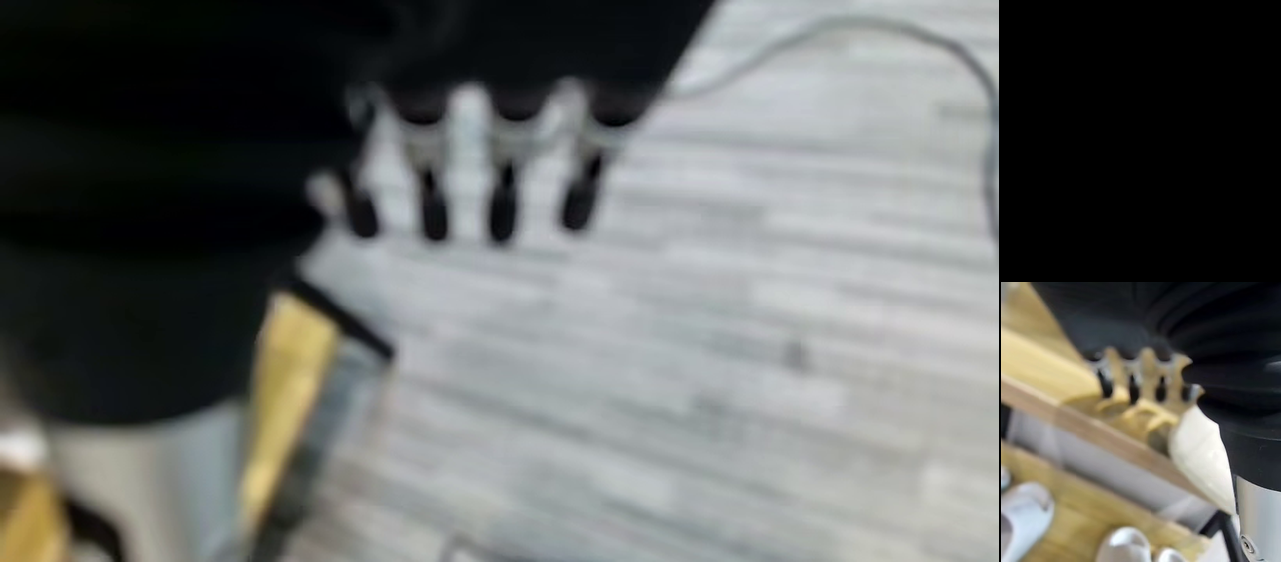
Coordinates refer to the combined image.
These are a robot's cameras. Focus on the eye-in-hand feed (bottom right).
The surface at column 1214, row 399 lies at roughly 2.9 inches from the camera.
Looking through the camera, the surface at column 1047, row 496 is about 17.3 inches away.
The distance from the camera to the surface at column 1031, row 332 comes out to 9.1 inches.
